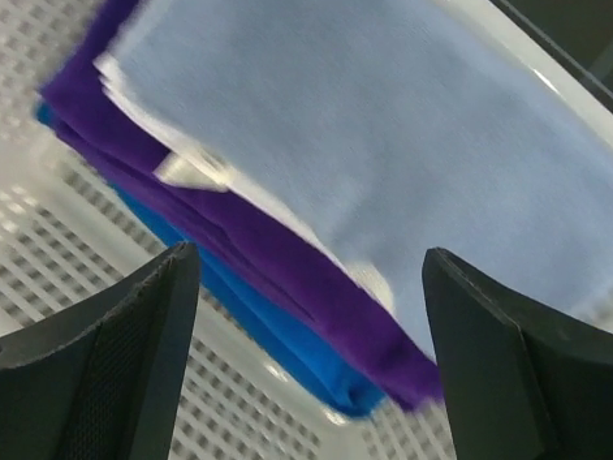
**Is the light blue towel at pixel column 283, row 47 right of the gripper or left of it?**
Left, I think.

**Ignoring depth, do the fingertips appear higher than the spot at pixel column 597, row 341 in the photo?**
Yes.

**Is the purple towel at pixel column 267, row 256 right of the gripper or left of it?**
Left, I think.

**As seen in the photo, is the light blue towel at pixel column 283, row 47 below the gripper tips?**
No.

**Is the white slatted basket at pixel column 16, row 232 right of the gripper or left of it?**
Left, I think.

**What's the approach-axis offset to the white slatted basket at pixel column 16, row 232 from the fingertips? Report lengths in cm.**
The white slatted basket at pixel column 16, row 232: 8.7 centimeters.

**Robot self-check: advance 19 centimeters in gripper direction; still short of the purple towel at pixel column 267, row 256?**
No.

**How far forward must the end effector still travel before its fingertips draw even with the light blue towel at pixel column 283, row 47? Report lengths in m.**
0.126 meters ahead.

